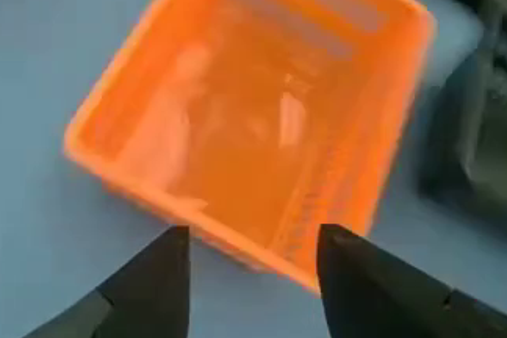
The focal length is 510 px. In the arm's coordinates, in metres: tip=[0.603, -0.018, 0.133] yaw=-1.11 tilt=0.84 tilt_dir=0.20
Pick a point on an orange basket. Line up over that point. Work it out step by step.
Orange basket: pixel (238, 122)
Where the gripper would land: (151, 316)
Error right in the picture: about 0.038 m
Error up in the picture: about 0.093 m
Picture right, in the arm's axes = (cos(yaw), sin(yaw)) = (cos(-1.11), sin(-1.11)) = (0.445, -0.896)
Picture up, in the arm's axes = (-sin(yaw), cos(yaw)) = (0.896, 0.445)
Move = error right * picture right + error up * picture up = 0.038 * (0.445, -0.896) + 0.093 * (0.896, 0.445) = (0.100, 0.007) m
New position = tip + move = (0.603, -0.018) + (0.100, 0.007) = (0.703, -0.011) m
Length of the move = sqrt(0.100^2 + 0.007^2) = 0.100 m
Lined up before moving (within 0.02 m)? 0.100 >= 0.02, so no
